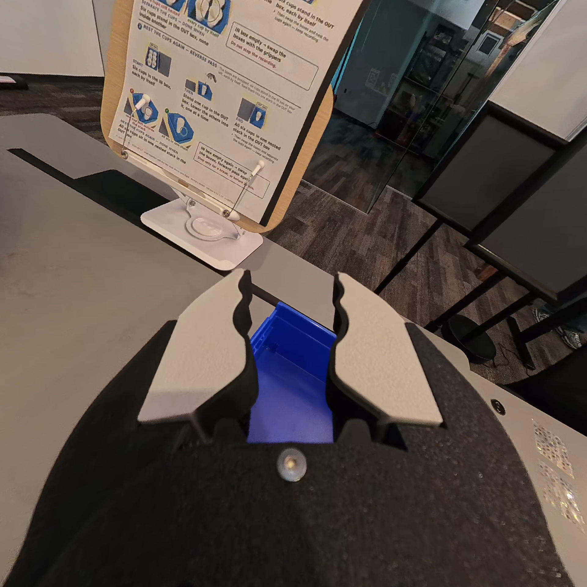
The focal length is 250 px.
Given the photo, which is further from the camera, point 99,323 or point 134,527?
point 99,323

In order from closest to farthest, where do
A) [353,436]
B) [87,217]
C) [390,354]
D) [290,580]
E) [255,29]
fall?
1. [290,580]
2. [353,436]
3. [390,354]
4. [255,29]
5. [87,217]

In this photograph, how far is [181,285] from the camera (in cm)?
44.2

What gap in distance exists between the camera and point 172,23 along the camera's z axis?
1.090ft

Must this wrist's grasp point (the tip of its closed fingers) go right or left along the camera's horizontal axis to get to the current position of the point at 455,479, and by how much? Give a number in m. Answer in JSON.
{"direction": "right", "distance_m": 0.034}

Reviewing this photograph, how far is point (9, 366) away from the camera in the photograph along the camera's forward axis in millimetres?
289

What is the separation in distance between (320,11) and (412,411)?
44.5cm

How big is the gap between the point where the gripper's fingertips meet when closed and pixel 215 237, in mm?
445

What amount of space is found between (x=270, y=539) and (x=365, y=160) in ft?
16.123

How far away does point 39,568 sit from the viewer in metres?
0.039

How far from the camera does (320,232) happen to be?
2.148 metres

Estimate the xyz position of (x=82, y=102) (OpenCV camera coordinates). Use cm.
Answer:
(-191.1, -172.6, 223.0)

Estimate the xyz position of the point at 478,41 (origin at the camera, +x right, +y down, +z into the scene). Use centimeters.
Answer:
(180.1, -245.2, 239.6)

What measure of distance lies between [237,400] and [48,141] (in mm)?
838

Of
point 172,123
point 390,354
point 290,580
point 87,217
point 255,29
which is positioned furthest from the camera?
point 87,217

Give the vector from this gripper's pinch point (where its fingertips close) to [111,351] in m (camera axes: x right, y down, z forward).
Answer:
(-0.246, 0.089, 0.192)

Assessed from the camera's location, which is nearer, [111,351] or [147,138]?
[111,351]

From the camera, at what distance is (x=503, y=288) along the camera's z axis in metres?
2.638

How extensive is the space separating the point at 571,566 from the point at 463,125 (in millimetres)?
3911

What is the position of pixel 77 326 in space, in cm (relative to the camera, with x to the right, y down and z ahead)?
(-29.8, 4.5, 34.1)

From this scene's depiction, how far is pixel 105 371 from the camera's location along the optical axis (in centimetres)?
31.7

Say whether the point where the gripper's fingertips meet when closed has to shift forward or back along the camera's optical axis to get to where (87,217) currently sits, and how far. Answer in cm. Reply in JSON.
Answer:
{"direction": "forward", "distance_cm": 32.4}

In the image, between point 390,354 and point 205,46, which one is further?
point 205,46

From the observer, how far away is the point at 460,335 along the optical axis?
67.56 inches

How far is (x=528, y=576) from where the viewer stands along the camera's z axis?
3.7cm

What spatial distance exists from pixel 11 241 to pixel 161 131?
11.52 inches

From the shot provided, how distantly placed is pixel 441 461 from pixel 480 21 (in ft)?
11.910
